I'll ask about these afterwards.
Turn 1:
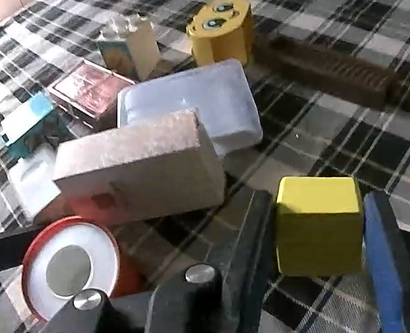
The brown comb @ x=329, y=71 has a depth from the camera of 0.216 m.
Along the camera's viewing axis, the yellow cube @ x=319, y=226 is 0.118 m out.
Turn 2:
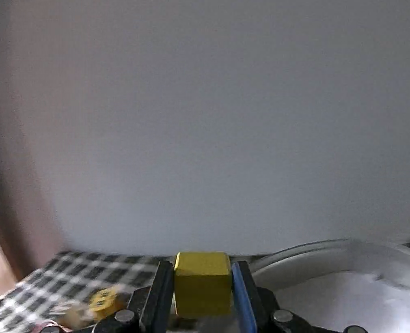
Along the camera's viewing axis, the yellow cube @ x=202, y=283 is 0.111 m out.
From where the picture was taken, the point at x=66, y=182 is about 0.558 m away.
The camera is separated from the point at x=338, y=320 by 0.215 m.
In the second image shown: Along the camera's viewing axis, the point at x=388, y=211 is 0.315 m out.
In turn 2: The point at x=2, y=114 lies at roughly 0.616 m from the camera.
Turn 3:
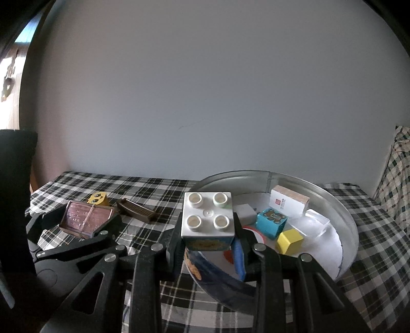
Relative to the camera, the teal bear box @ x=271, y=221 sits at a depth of 0.212 m.
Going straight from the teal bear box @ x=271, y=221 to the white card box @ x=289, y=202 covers 0.074 m.
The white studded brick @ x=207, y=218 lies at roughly 0.092 m from the camera.
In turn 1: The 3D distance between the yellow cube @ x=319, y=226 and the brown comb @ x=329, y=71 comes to 0.131 m.
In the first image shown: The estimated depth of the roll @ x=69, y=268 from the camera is 0.166 m.
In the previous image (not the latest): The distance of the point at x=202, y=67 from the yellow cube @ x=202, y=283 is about 0.333 m.
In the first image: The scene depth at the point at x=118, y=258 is 0.159 m.
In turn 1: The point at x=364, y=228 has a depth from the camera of 0.114 m.
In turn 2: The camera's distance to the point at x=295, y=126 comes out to 0.343 m.
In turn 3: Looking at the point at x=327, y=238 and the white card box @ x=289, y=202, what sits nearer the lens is the point at x=327, y=238.
